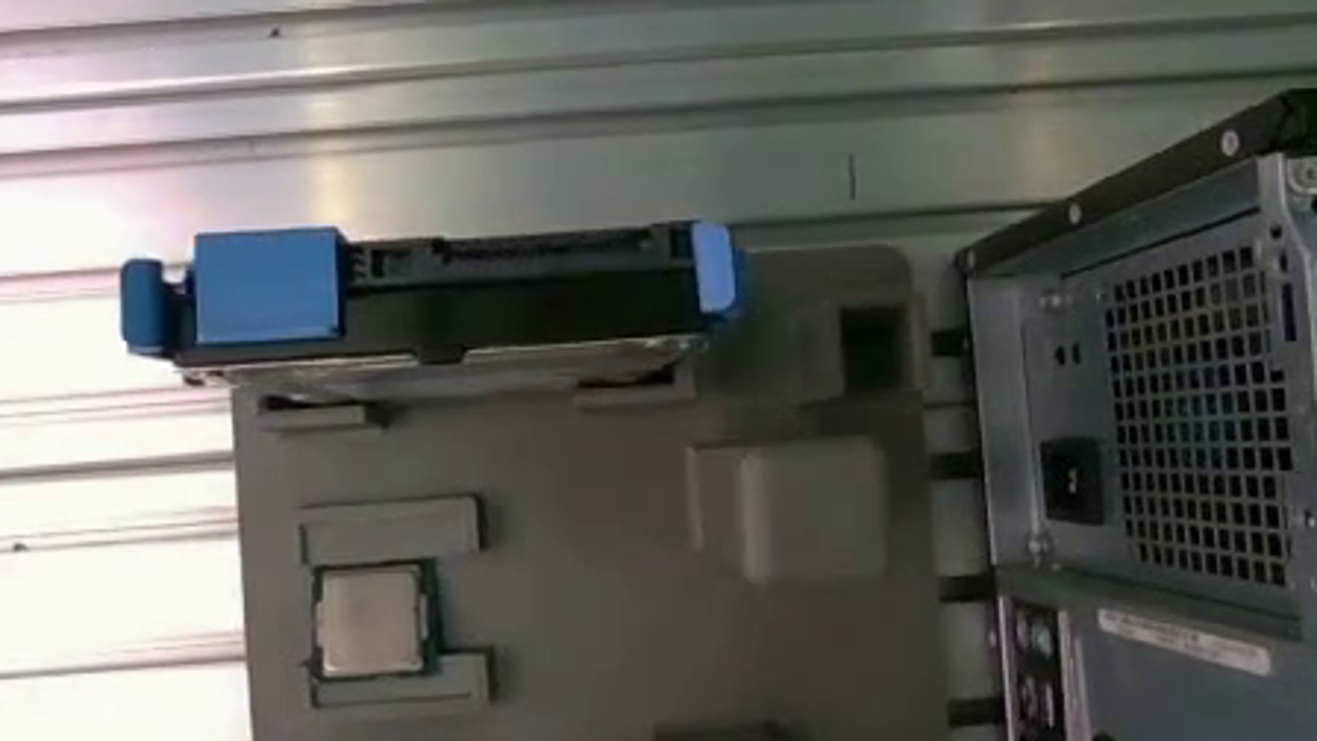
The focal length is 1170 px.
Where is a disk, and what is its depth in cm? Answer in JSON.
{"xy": [445, 289], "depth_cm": 22.1}
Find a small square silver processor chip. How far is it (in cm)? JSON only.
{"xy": [365, 624], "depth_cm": 35.4}
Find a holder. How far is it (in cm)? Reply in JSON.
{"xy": [607, 563], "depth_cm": 36.5}
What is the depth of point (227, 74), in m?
0.379
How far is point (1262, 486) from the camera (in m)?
0.245
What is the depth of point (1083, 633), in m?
0.309
